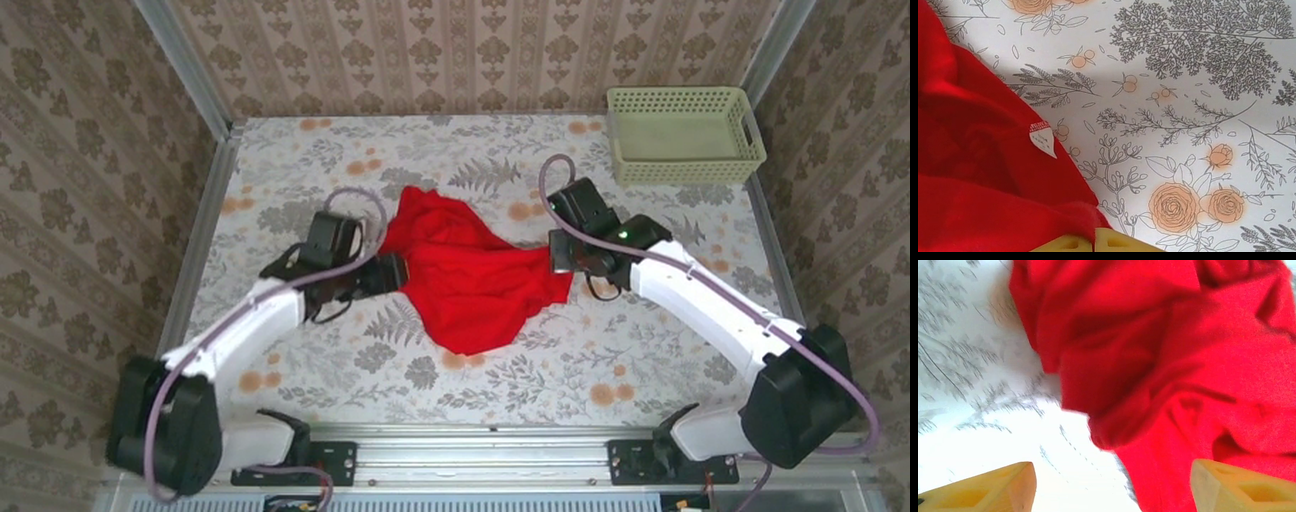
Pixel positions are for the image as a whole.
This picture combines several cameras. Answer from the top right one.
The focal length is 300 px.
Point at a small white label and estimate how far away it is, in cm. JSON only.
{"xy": [1043, 136], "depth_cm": 21.8}
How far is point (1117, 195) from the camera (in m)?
0.237
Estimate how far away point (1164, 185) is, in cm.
23.7
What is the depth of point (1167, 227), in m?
0.233
